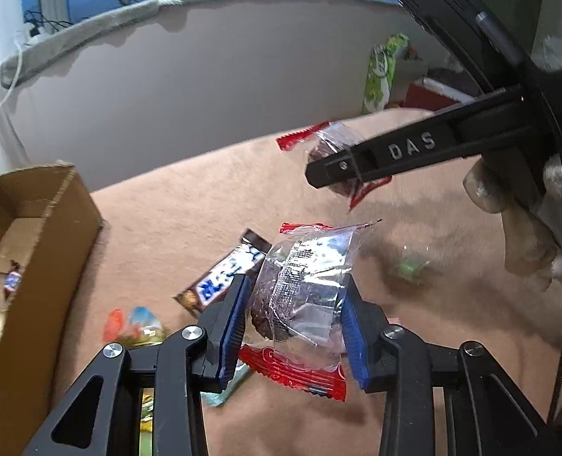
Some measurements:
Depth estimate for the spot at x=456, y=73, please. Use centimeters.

Approximately 82.7 centimeters

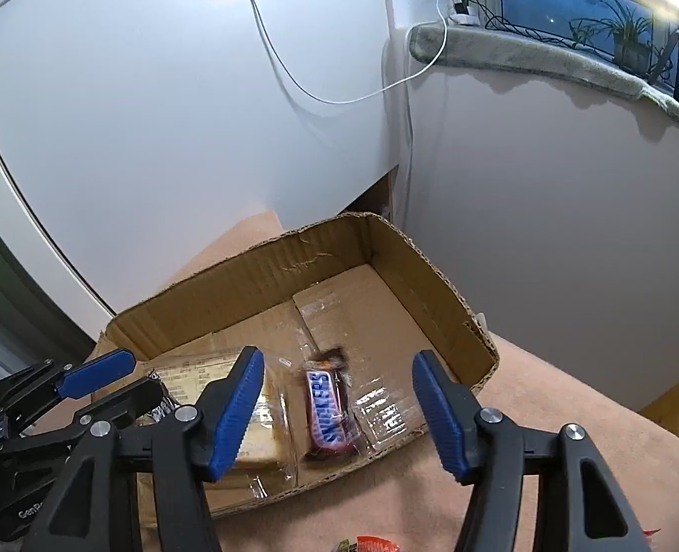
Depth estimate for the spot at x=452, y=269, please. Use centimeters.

Approximately 76.5 centimeters

